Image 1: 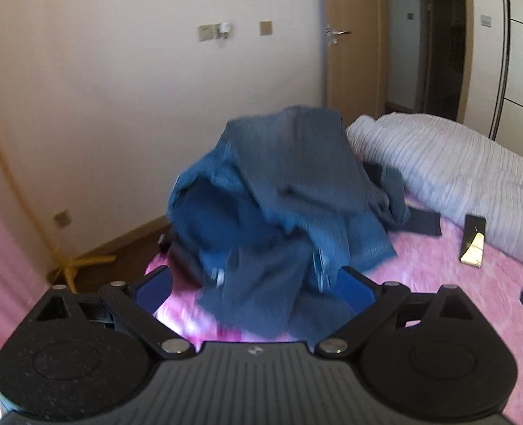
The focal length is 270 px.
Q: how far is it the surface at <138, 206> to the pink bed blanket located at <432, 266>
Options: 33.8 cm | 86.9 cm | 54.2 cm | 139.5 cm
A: 139.5 cm
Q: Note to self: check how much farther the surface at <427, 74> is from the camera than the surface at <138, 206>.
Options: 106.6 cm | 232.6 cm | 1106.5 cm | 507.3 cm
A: 106.6 cm
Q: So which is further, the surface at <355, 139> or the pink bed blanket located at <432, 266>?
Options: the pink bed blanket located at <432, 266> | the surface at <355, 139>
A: the surface at <355, 139>
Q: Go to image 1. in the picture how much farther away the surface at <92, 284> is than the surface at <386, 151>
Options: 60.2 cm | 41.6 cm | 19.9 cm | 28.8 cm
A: 41.6 cm
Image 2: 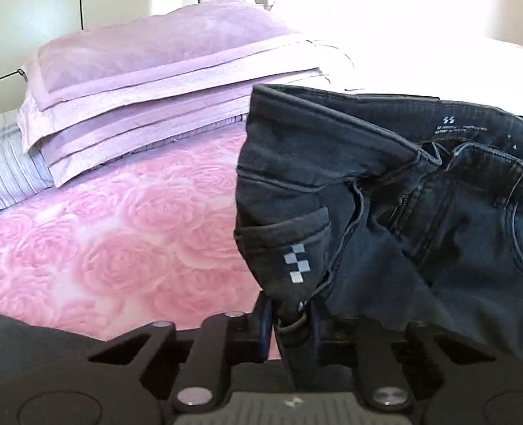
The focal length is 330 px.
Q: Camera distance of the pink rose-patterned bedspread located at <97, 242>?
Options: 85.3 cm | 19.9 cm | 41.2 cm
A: 41.2 cm
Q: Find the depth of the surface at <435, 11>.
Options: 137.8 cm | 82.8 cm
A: 82.8 cm
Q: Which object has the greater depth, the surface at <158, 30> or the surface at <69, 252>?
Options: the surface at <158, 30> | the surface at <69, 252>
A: the surface at <158, 30>
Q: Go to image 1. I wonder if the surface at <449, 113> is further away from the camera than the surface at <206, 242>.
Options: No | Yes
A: Yes
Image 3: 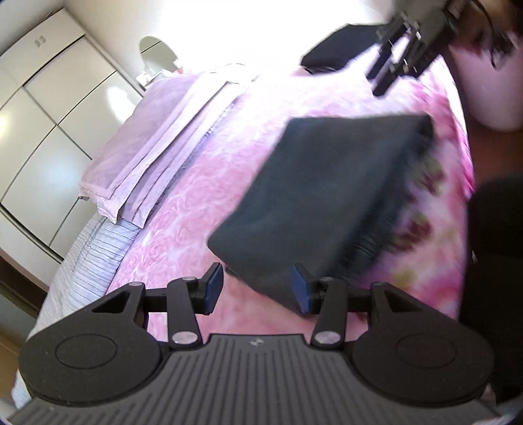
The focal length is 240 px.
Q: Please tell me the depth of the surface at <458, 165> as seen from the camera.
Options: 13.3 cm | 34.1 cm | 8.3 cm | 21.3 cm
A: 21.3 cm
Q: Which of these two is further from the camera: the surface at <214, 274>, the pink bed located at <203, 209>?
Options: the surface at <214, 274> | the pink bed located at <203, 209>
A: the pink bed located at <203, 209>
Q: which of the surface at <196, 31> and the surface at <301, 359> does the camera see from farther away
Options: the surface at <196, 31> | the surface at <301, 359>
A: the surface at <196, 31>
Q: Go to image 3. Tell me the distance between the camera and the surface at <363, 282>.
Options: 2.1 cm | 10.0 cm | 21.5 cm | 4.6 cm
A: 21.5 cm
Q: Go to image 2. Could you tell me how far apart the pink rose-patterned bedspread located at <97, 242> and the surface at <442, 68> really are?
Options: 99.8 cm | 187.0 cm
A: 99.8 cm
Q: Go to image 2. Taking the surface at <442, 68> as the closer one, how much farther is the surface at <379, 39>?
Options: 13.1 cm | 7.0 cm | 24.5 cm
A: 13.1 cm
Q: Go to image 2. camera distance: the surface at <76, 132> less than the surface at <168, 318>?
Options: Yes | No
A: No
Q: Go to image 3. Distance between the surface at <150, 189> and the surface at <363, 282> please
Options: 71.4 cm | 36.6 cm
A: 71.4 cm
